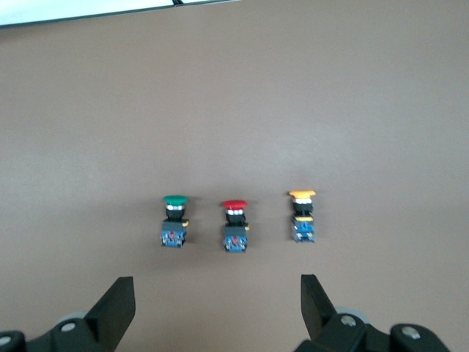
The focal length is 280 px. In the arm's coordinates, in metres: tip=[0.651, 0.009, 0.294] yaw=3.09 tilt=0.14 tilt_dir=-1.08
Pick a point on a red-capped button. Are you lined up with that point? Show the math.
Red-capped button: at (235, 204)
Where the gripper would land: (241, 216)
Error right in the image ≈ -0.008 m
Error up in the image ≈ 0.019 m
Image right, in the arm's axes = (cos(yaw), sin(yaw)) = (cos(3.09), sin(3.09)) = (-0.999, 0.052)
Image up, in the arm's axes = (-sin(yaw), cos(yaw)) = (-0.052, -0.999)
Move = error right × image right + error up × image up = -0.008 × (-0.999, 0.052) + 0.019 × (-0.052, -0.999) = (0.007, -0.019) m
New position = tip + move = (0.651, 0.009) + (0.007, -0.019) = (0.658, -0.010) m
Length of the move = √(0.007² + (-0.019)²) = 0.02025 m
Lined up (within 0.02 m)? 0.02025 ≥ 0.02, so no
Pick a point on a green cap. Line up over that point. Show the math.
Green cap: at (176, 201)
Where the gripper would land: (241, 216)
Error right in the image ≈ -0.099 m
Error up in the image ≈ 0.025 m
Image right, in the arm's axes = (cos(yaw), sin(yaw)) = (cos(3.09), sin(3.09)) = (-0.999, 0.052)
Image up, in the arm's axes = (-sin(yaw), cos(yaw)) = (-0.052, -0.999)
Move = error right × image right + error up × image up = -0.099 × (-0.999, 0.052) + 0.025 × (-0.052, -0.999) = (0.098, -0.030) m
New position = tip + move = (0.651, 0.009) + (0.098, -0.030) = (0.749, -0.021) m
Length of the move = √(0.098² + (-0.030)²) = 0.102 m
Already lined up (within 0.02 m)? 0.102 ≥ 0.02, so no
